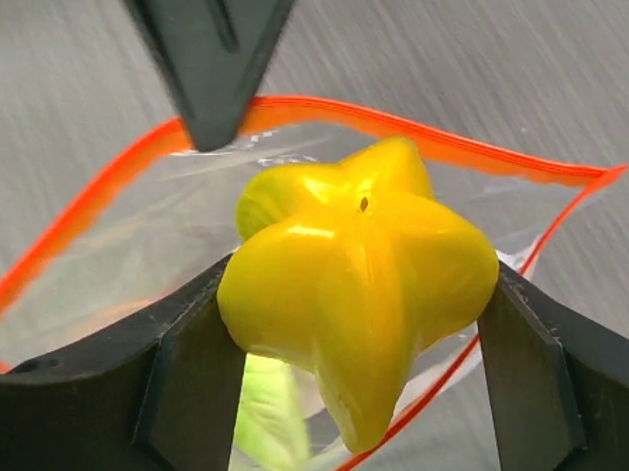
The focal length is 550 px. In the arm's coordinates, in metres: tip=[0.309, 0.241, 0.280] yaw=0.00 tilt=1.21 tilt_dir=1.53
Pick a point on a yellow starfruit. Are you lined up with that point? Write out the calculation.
Yellow starfruit: at (353, 272)
Where the gripper would land, going straight down: (365, 271)
Gap right in the picture ~ -0.008 m
Gap up in the picture ~ -0.011 m
Picture right, in the arm's axes = (cos(yaw), sin(yaw)) = (cos(0.00), sin(0.00)) = (1.000, 0.000)
Picture up, in the arm's axes = (-sin(yaw), cos(yaw)) = (0.000, 1.000)
Move = gap right * picture right + gap up * picture up = -0.008 * (1.000, 0.000) + (-0.011) * (0.000, 1.000) = (-0.008, -0.011) m
New position = tip + move = (0.309, 0.241) + (-0.008, -0.011) = (0.301, 0.230) m
Distance to move = sqrt((-0.008)**2 + (-0.011)**2) = 0.014 m
Lined up (within 0.02 m)? 0.014 < 0.02, so yes
